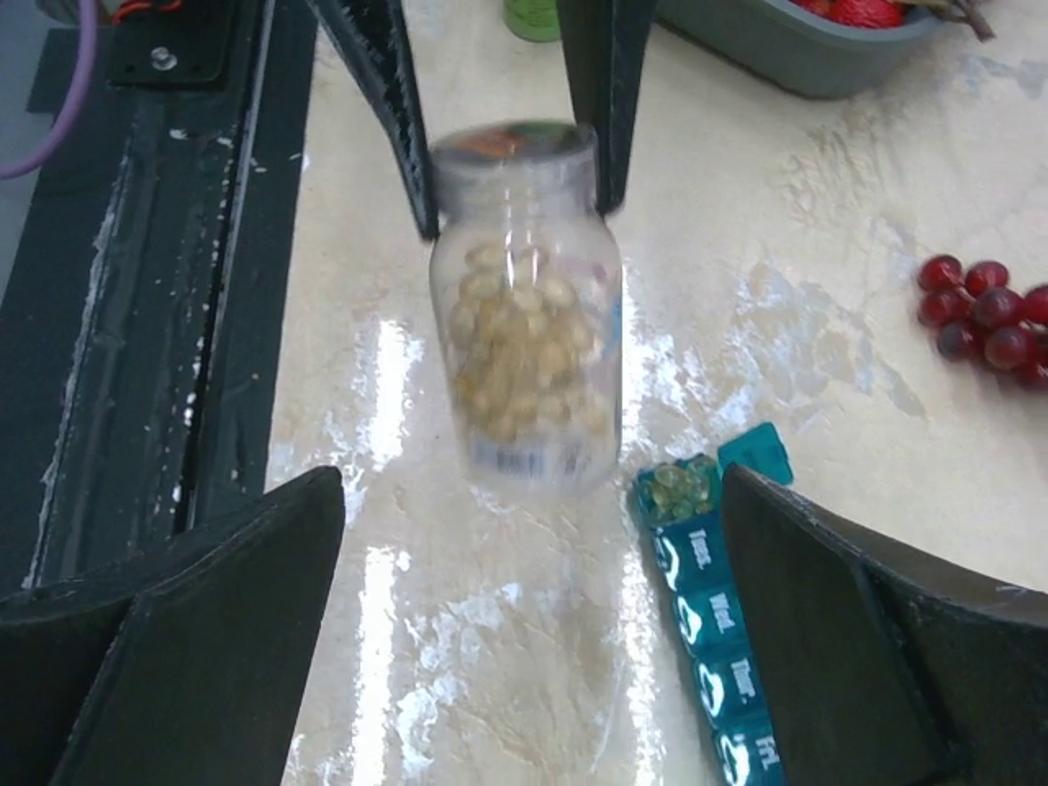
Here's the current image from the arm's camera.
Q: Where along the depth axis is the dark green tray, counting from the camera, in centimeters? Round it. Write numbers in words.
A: thirty-five centimetres
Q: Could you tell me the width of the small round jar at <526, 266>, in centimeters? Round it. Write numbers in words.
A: five centimetres
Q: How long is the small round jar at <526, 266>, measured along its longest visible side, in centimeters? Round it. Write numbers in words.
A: nine centimetres
